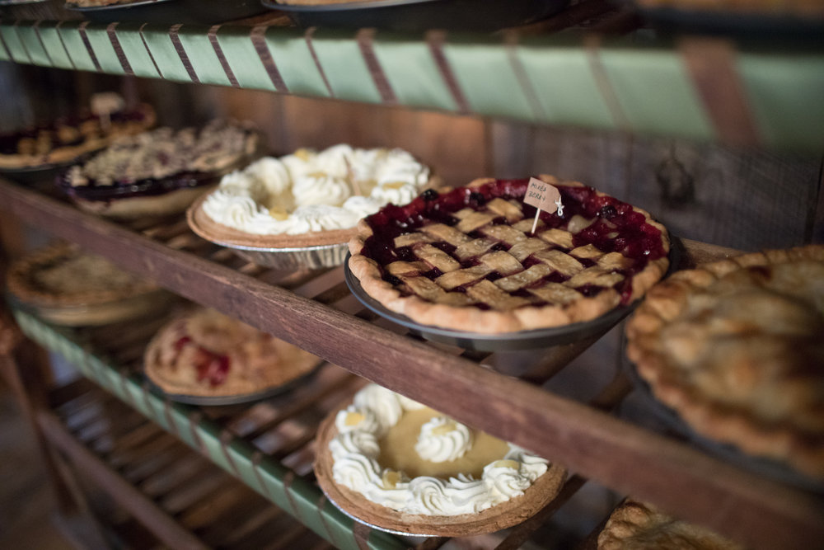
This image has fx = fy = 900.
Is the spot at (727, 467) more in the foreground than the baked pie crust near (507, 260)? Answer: yes
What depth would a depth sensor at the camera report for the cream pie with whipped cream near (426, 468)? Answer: 32.5 in or so.
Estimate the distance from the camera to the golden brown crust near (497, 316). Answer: It's 23.9 in away.
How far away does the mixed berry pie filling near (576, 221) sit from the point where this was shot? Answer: About 29.6 in from the camera.
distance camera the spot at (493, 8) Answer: The camera is 23.6 in from the spot at (493, 8).
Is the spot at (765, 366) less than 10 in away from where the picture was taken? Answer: no
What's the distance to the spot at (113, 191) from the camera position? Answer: Looks like 39.0 in.
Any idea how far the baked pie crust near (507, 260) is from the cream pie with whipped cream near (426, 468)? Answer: About 9.1 in apart.
